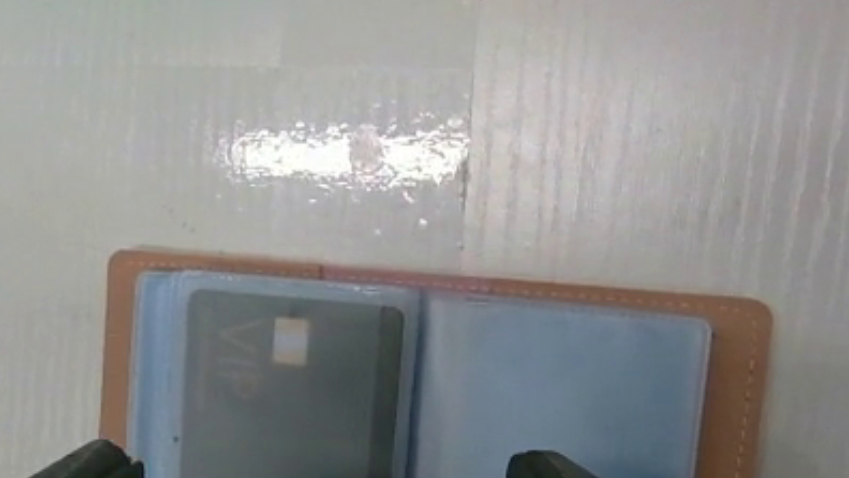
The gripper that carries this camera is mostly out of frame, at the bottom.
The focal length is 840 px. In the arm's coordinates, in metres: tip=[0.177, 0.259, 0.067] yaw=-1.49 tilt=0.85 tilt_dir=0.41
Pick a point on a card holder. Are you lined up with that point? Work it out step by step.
Card holder: at (324, 419)
Where the gripper would land if lowered vertically: (396, 430)
Error right in the image ≈ -0.018 m
Error up in the image ≈ 0.001 m
Image right, in the arm's axes = (cos(yaw), sin(yaw)) = (cos(-1.49), sin(-1.49)) = (0.081, -0.997)
Image up, in the arm's axes = (-sin(yaw), cos(yaw)) = (0.997, 0.081)
Move = error right × image right + error up × image up = -0.018 × (0.081, -0.997) + 0.001 × (0.997, 0.081) = (0.000, 0.018) m
Target = tip + move = (0.177, 0.259) + (0.000, 0.018) = (0.177, 0.277) m
Distance to move = √(0.000² + 0.018²) = 0.018 m
Lined up (within 0.02 m)? 0.018 < 0.02, so yes
